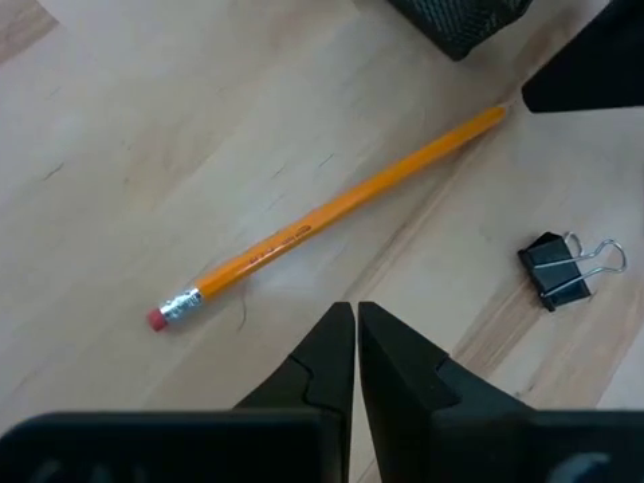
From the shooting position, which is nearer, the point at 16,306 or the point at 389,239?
the point at 16,306

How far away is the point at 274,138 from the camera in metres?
0.174

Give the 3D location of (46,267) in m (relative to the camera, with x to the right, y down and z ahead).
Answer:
(-0.093, 0.009, 0.144)

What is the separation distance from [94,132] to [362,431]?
0.155 m

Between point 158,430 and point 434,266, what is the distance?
174mm

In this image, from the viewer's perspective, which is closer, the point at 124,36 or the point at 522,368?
the point at 124,36

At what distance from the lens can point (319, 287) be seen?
177mm

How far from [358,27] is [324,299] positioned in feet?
0.392

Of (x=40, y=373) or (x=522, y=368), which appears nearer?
(x=40, y=373)

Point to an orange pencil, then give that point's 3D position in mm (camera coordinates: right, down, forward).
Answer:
[326,222], at (2, -8, 176)

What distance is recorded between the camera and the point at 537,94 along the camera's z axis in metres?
0.196

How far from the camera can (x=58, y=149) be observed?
0.484 ft

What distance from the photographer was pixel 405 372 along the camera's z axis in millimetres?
69

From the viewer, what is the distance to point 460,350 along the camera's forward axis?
19.8 cm

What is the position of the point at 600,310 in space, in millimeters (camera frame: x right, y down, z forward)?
(147, 37, 229)

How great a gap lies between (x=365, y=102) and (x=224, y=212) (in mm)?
78

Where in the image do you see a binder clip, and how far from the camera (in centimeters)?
(562,269), 20.8 centimeters

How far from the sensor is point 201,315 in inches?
6.31

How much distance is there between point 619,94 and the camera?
17.9cm
